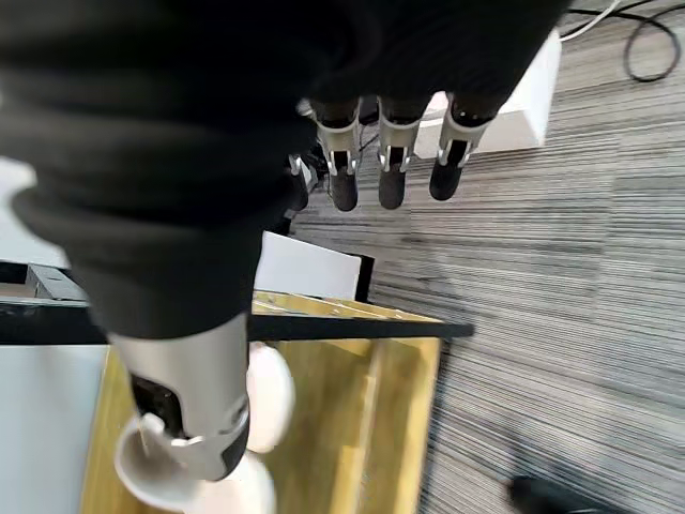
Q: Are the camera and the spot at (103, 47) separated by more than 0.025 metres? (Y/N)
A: Y
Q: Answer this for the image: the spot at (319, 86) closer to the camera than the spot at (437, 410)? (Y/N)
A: Y
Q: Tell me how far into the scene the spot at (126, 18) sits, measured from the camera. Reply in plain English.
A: The depth of the spot at (126, 18) is 0.033 metres.
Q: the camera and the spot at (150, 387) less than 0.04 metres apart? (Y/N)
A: N
